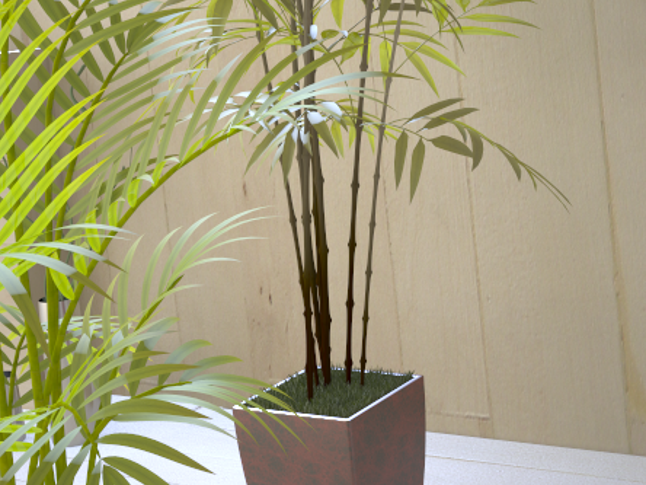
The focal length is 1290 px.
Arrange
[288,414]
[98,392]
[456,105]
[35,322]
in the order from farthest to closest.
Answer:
1. [456,105]
2. [288,414]
3. [98,392]
4. [35,322]

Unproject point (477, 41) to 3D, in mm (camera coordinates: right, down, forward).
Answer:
(272, -351, 2227)

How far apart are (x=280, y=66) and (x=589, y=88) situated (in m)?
0.99

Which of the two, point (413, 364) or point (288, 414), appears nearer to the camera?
point (288, 414)

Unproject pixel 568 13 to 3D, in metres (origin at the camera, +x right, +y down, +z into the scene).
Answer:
(0.41, -0.38, 2.12)

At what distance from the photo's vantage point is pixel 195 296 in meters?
2.73

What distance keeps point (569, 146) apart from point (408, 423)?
595mm

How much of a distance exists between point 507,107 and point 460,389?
1.77 ft

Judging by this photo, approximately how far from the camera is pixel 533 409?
2.33 m

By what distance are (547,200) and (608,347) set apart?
0.27 metres

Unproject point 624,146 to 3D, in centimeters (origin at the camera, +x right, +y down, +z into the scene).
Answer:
(50, -16, 212)

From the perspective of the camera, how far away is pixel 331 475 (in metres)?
1.79

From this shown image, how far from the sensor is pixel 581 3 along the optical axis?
2104mm

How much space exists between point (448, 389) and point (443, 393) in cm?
2

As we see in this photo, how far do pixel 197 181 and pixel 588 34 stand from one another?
918 mm

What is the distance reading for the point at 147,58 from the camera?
1.43 metres

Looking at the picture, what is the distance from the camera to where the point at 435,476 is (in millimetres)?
2240

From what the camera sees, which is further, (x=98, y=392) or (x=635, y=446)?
(x=635, y=446)

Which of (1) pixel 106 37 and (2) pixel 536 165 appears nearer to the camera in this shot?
(1) pixel 106 37

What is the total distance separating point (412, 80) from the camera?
7.61 ft

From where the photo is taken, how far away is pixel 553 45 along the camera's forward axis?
84.6 inches

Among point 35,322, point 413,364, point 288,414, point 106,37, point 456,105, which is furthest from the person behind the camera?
point 413,364

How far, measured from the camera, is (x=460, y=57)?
2255mm
